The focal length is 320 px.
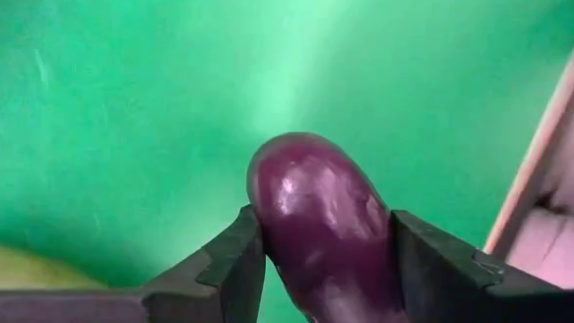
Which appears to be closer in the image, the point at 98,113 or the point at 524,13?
the point at 98,113

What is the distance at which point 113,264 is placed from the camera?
0.200 meters

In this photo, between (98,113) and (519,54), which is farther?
(519,54)

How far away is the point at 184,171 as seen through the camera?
0.198 meters

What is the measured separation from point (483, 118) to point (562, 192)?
10.1 centimetres

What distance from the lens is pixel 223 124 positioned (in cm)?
19.8

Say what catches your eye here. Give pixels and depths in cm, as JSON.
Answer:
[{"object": "purple eggplant", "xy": [321, 218], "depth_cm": 8.6}]

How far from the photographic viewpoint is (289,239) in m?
0.088

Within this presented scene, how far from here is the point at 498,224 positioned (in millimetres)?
242

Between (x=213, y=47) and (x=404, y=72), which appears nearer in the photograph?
(x=213, y=47)

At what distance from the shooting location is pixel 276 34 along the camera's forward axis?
19.6 centimetres

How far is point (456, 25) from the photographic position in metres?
0.214

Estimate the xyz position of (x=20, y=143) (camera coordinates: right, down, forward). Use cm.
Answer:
(-14.8, -1.0, 18.2)

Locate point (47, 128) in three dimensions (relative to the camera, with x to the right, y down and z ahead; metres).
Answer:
(-0.134, -0.018, 0.183)

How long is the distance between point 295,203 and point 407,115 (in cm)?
15.8

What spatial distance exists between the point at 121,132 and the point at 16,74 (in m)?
0.059

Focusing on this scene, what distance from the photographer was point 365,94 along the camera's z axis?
0.689ft

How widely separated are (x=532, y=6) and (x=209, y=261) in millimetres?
277
